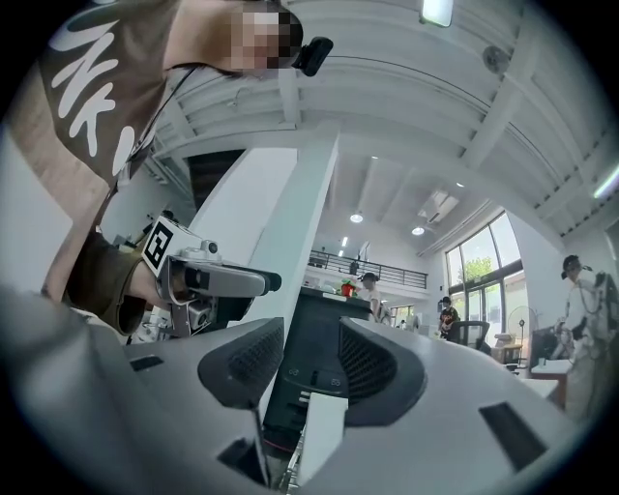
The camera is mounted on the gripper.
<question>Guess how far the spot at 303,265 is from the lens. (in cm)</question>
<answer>75</answer>
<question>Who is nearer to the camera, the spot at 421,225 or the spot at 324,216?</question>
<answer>spot at 421,225</answer>
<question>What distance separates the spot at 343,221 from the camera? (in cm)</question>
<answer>758</answer>
